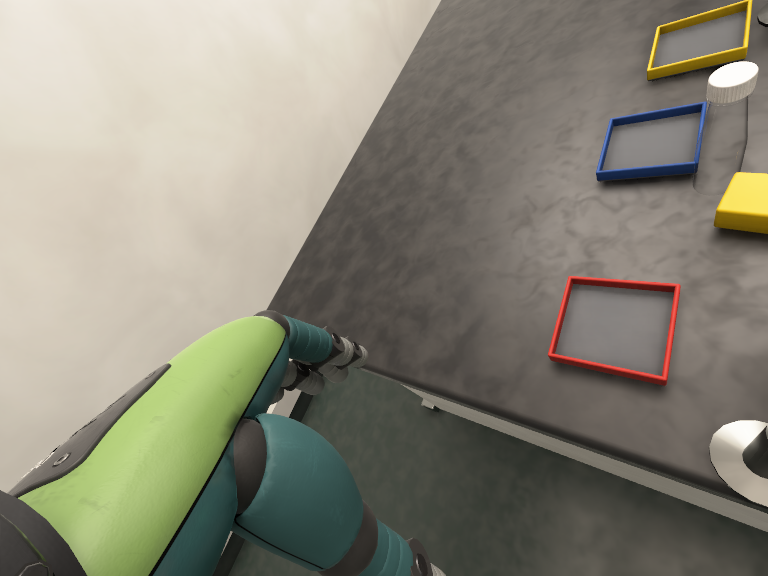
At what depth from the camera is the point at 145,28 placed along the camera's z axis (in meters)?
1.061

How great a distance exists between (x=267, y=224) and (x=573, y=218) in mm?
1217

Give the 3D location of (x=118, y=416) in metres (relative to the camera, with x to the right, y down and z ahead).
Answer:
(-0.059, 0.029, 0.079)

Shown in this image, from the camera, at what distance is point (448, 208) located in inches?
23.10

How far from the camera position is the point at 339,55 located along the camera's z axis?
1611mm

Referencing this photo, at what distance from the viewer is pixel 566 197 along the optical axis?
0.474 m

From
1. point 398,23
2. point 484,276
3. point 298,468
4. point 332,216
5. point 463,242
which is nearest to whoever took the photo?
point 298,468

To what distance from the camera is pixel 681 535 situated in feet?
2.566

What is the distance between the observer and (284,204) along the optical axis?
1.476 metres

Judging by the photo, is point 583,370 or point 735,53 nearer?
point 583,370

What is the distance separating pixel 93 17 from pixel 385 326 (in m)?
1.211

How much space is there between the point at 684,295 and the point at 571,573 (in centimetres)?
85.2

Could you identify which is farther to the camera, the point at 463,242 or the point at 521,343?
the point at 463,242

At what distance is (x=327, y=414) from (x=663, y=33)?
146.3cm

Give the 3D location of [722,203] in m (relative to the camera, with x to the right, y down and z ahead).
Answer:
(0.327, -0.082, 0.342)

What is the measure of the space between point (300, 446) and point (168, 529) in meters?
0.034

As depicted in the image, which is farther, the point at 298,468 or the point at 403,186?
the point at 403,186

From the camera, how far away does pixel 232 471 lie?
0.080 m

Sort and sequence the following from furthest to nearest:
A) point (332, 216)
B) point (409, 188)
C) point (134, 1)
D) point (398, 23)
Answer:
point (398, 23) > point (134, 1) > point (332, 216) > point (409, 188)

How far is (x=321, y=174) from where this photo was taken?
1.603 m

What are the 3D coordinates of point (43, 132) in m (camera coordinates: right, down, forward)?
(-0.884, -0.404, 0.921)

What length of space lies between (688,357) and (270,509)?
0.382 meters

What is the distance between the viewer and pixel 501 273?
469 mm
